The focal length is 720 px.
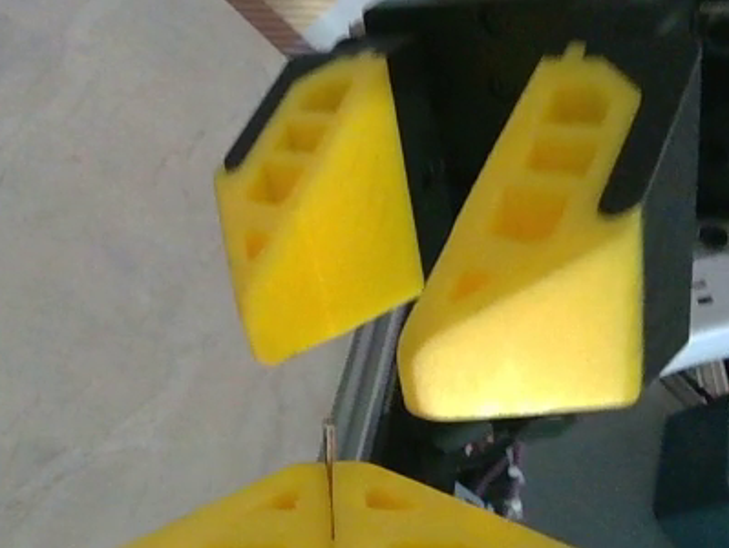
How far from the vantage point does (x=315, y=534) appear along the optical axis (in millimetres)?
73

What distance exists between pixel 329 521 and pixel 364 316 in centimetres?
7.4

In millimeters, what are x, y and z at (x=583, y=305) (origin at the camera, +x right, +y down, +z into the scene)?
(31, 4, 102)

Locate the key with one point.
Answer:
[331,453]

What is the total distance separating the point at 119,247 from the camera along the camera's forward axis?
0.414 m

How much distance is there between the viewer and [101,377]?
370 mm

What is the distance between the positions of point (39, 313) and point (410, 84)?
0.279 m

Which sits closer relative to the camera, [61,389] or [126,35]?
[61,389]

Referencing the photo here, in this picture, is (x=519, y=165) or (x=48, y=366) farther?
(x=48, y=366)

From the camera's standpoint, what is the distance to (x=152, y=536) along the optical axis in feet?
0.240

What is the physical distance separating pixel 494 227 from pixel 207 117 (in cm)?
44.9

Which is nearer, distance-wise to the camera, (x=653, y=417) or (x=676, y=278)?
(x=676, y=278)

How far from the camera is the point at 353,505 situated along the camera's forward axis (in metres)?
0.080

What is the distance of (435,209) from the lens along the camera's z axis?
17.2cm

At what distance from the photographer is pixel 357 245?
14.1 cm

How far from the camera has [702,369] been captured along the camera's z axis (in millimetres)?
945

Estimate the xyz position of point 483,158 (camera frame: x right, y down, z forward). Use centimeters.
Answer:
(2.8, -2.7, 16.9)

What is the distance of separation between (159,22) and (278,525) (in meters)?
0.527
